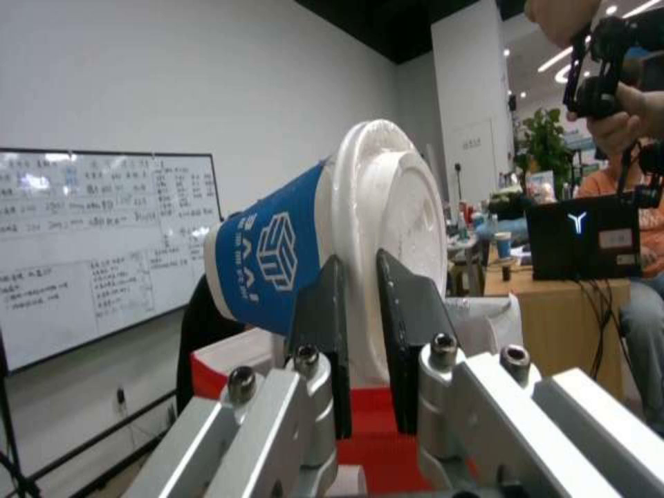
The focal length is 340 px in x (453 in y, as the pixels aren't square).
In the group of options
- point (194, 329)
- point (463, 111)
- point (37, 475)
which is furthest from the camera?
point (463, 111)

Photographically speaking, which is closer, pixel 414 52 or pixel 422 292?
pixel 422 292

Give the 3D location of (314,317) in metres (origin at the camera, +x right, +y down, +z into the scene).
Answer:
(-0.005, 0.015, 0.103)

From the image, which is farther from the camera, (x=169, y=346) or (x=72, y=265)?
(x=169, y=346)

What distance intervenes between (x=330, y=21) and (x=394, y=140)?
4757 millimetres

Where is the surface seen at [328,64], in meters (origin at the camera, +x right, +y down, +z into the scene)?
(-0.028, -1.796, 4.295)

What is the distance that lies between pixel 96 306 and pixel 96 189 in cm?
55.0

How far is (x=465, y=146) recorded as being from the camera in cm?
514.3

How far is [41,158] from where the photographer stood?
1.886 meters

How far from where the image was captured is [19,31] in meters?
1.888

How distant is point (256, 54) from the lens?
330.6 centimetres

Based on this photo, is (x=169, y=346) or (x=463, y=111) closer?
(x=169, y=346)

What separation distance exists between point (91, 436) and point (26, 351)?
2.009 ft

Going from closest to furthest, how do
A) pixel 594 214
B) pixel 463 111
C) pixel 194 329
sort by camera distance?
1. pixel 594 214
2. pixel 194 329
3. pixel 463 111

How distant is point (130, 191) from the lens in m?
2.250

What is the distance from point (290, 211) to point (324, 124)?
4122mm

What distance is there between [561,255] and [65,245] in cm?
252.3

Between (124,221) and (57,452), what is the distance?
1.109 meters

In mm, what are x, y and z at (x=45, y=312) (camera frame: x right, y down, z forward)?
(-1591, 256, 1853)

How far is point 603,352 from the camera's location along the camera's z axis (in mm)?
1184

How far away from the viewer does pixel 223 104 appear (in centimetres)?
294.8

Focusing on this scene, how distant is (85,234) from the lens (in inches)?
79.57

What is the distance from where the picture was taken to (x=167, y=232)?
96.12 inches
